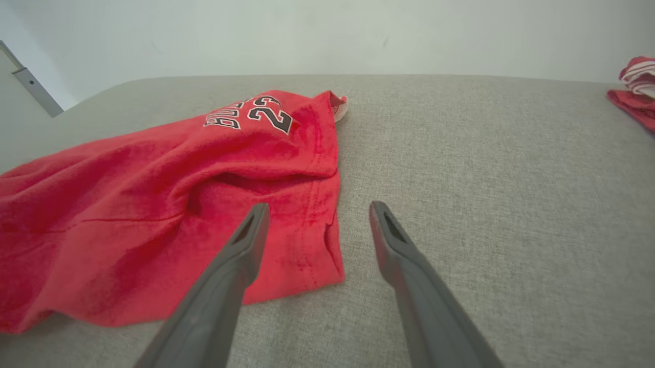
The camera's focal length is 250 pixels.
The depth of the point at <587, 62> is 36.0 centimeters.
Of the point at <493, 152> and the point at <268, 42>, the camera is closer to the point at <493, 152>.
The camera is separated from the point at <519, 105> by 22.9 centimeters.
